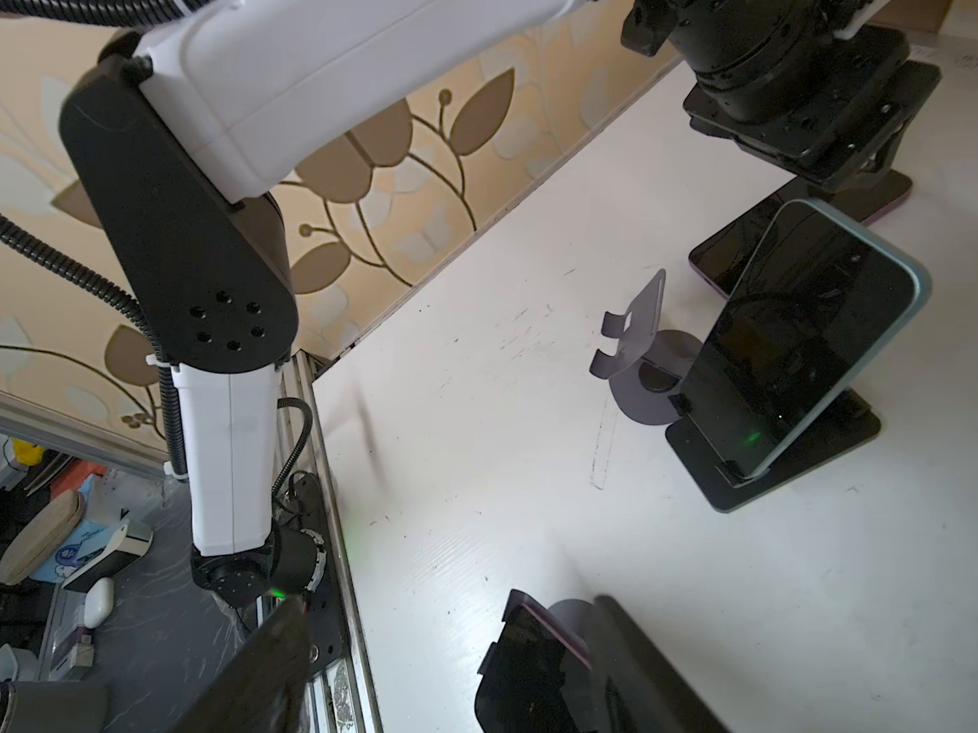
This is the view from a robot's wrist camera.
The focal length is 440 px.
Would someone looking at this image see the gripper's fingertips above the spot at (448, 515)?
no
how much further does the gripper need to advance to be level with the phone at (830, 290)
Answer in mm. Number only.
135
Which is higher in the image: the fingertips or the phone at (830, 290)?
the phone at (830, 290)
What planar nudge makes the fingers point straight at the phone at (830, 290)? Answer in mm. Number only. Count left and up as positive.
(-176, 29)
